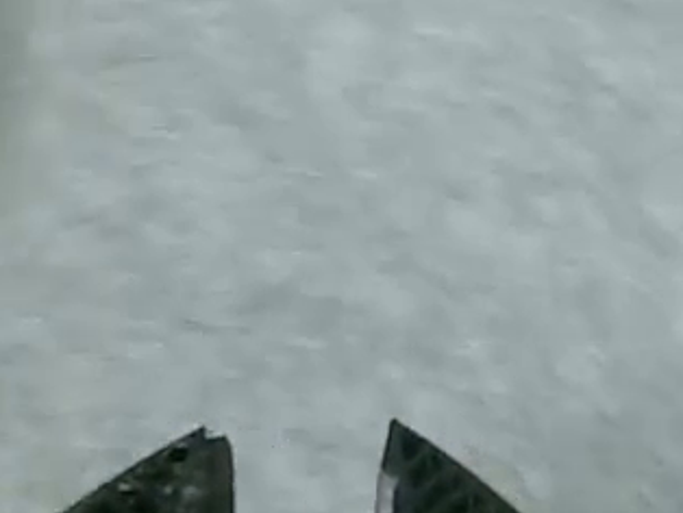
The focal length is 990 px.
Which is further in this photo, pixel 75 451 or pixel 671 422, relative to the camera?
pixel 671 422

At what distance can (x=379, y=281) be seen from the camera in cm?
28.6

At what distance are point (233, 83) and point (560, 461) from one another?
147 millimetres

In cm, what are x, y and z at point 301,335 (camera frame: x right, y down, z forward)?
(-1.1, 2.2, 27.7)

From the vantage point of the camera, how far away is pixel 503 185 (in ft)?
0.990

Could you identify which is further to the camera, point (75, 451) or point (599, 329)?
point (599, 329)

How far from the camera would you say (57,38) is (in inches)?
10.61

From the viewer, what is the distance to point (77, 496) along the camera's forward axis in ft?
0.832

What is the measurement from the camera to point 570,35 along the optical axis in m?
0.314

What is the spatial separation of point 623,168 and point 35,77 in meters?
0.177

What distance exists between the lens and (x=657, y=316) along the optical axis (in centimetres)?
31.1

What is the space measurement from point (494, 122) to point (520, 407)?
0.282 ft

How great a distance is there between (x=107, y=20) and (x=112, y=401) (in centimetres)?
10.4

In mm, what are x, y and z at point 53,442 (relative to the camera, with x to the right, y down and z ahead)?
(-76, 49, 254)

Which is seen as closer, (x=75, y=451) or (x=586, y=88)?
(x=75, y=451)

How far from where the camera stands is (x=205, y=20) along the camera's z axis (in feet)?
0.925

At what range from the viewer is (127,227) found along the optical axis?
0.875ft

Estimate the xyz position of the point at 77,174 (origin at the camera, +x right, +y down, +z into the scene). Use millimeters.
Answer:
(-71, -22, 265)

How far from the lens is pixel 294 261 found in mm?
279

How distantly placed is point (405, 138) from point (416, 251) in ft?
0.110
